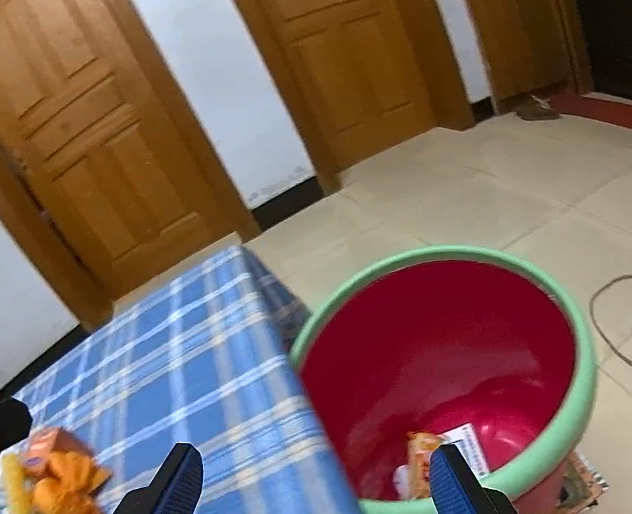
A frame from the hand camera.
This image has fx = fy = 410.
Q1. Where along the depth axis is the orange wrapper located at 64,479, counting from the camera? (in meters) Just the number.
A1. 0.24

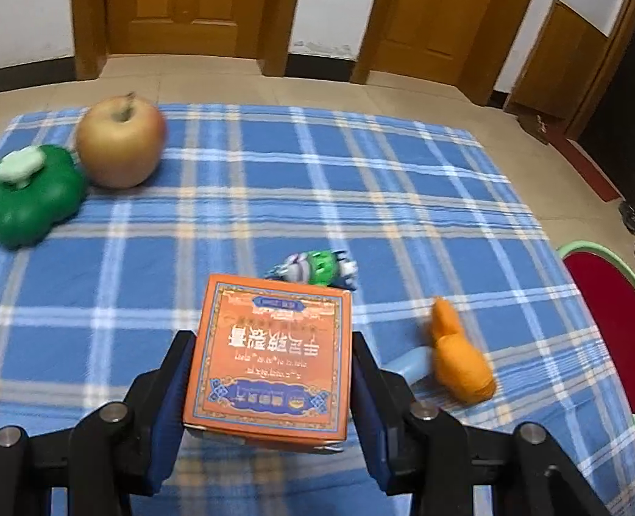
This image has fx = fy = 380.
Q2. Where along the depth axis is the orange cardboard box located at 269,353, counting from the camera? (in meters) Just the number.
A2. 0.10

